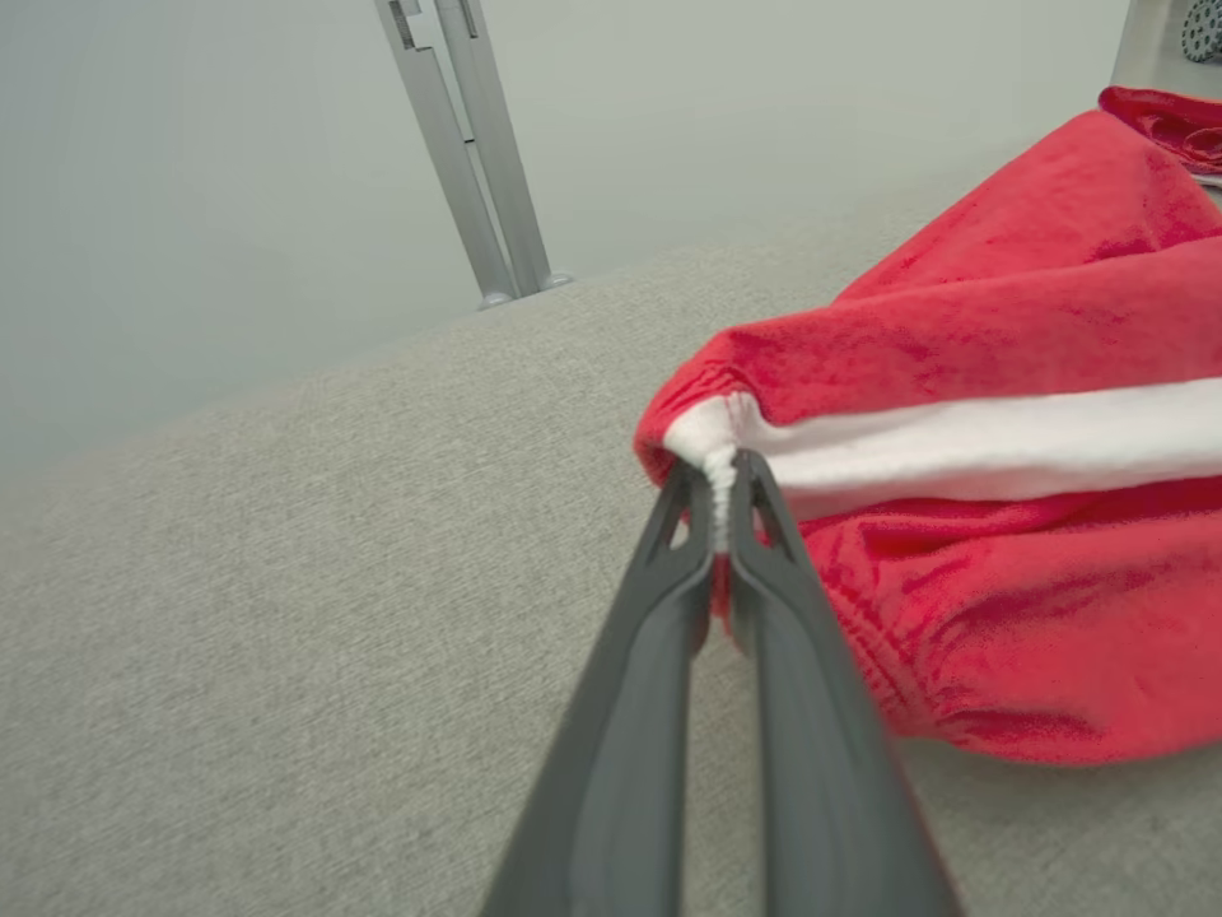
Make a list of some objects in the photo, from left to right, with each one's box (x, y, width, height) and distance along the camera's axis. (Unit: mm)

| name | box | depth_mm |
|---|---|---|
| metal post | [374, 0, 157, 308] | 531 |
| metal post | [435, 0, 137, 295] | 550 |

